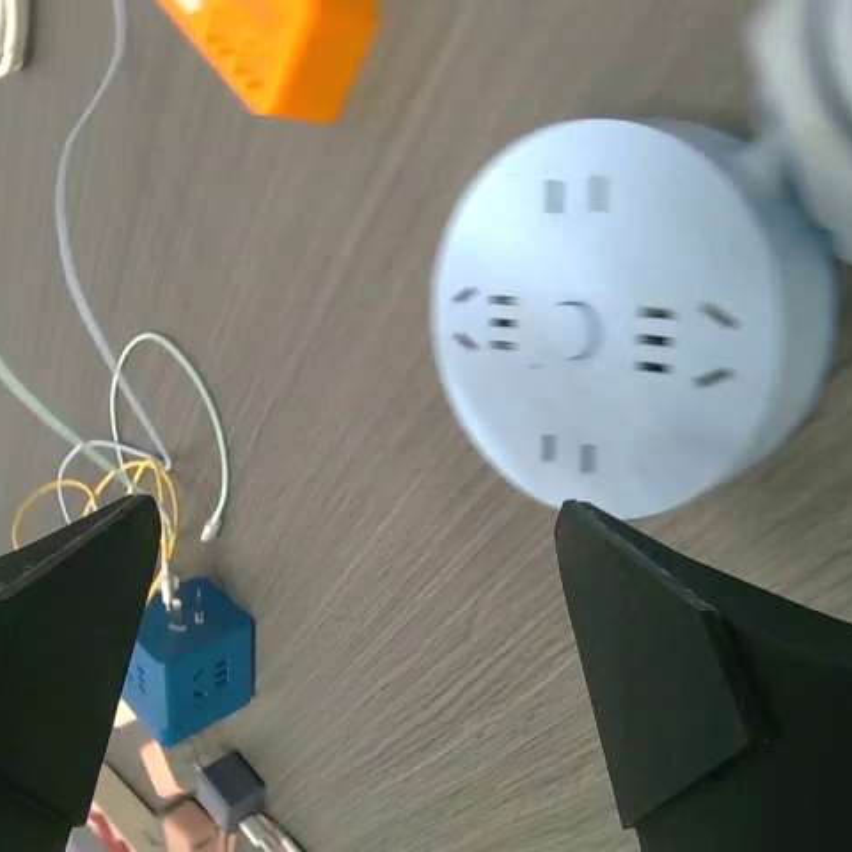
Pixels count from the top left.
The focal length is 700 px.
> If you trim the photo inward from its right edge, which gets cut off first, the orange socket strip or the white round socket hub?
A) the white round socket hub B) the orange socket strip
A
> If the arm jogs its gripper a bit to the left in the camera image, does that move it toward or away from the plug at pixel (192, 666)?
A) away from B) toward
B
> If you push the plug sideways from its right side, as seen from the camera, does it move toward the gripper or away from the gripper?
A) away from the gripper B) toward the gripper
A
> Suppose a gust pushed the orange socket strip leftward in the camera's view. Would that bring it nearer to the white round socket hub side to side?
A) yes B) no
B
